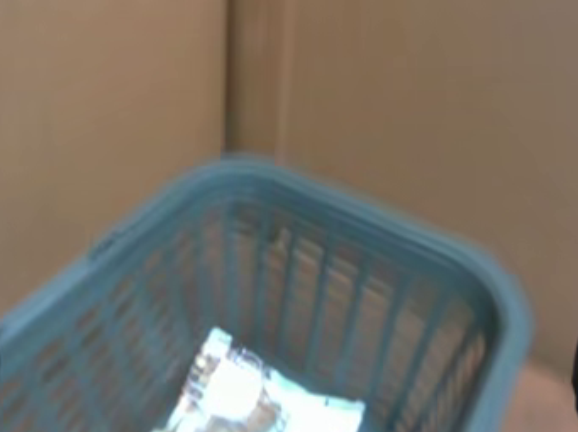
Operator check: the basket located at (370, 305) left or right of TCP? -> Right.
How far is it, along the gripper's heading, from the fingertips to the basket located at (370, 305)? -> Around 30.6 cm to go.
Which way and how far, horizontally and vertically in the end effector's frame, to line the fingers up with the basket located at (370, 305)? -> The gripper should go 8.2 cm to the right and 26.9 cm down.
